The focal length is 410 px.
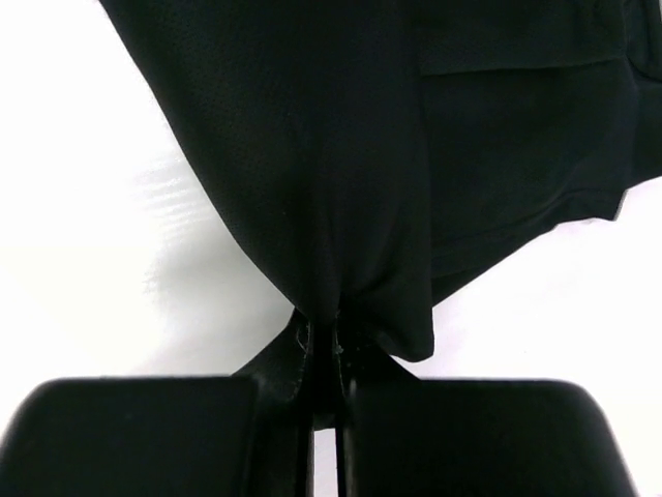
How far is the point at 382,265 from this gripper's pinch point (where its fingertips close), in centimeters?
2.6

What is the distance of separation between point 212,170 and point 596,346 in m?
0.228

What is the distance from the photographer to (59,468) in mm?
30

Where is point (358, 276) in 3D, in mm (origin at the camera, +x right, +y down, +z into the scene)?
(10, 10, 144)

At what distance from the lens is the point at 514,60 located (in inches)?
6.35

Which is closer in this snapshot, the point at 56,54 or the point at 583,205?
the point at 56,54

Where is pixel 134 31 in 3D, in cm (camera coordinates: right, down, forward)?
(-5.7, -6.4, 11.8)

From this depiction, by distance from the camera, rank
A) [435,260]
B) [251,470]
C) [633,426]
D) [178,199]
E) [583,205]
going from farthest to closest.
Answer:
[633,426] > [583,205] > [435,260] > [178,199] > [251,470]

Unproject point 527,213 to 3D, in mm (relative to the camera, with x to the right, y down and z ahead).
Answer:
(88, -16, 179)

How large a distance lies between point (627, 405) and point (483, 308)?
0.473 feet

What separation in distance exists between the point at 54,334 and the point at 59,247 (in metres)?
0.029

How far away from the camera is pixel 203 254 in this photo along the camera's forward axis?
0.144 metres

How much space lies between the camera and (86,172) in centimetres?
12.7

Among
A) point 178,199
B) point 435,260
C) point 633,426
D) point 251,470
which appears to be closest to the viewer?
point 251,470

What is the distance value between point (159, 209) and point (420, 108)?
0.101m

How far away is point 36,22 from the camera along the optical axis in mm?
116

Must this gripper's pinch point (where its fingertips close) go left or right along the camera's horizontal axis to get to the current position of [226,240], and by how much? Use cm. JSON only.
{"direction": "left", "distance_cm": 3.5}

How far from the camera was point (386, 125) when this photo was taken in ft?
0.474

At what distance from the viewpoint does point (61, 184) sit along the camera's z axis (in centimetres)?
12.5

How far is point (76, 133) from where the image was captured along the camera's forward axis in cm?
12.4

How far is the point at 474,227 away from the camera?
0.171m

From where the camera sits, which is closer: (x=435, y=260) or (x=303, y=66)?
(x=303, y=66)

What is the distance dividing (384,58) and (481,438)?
137 millimetres

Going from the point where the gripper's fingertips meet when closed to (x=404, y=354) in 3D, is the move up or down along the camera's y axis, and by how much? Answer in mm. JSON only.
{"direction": "down", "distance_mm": 23}

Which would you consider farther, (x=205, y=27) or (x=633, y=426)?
(x=633, y=426)

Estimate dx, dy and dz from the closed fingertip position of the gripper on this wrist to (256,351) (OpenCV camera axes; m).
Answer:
(-0.027, 0.019, 0.009)

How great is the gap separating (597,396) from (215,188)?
246 millimetres
